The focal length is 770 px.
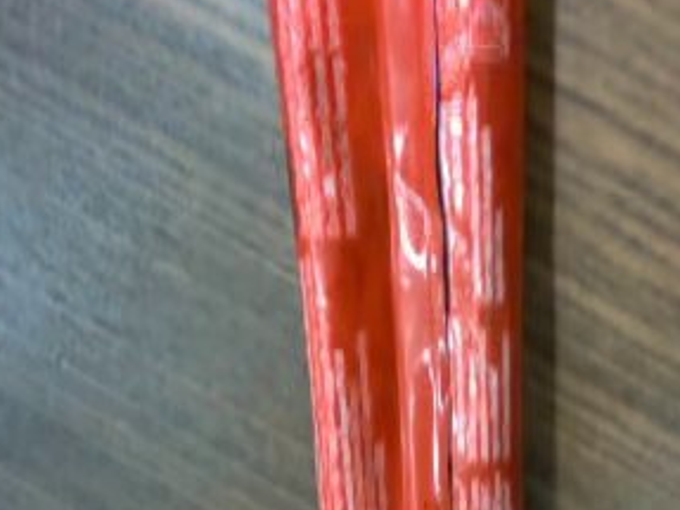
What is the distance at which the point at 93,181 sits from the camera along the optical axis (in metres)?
0.117

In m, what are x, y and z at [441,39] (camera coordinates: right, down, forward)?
(0.012, -0.024, 0.088)

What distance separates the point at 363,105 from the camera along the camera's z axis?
9.3 centimetres

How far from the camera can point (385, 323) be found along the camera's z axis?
3.83 inches

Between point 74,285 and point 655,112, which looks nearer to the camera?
point 655,112

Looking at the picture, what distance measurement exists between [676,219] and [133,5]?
7.4 centimetres

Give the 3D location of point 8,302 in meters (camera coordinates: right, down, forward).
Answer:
(-0.049, 0.008, 0.127)

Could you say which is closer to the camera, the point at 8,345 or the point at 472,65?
the point at 472,65

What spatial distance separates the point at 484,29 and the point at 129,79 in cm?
5.0

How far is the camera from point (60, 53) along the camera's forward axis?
0.114 m

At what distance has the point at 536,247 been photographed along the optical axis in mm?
95

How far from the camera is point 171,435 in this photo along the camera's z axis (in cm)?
12.2

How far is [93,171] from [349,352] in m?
0.045

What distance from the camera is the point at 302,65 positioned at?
0.304ft

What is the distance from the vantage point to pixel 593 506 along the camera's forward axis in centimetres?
10.0

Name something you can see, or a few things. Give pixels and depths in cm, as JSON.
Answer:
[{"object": "red stick packet", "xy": [408, 250], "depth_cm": 9.4}]

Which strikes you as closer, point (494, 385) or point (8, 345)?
point (494, 385)

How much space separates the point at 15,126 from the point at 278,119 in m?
0.039
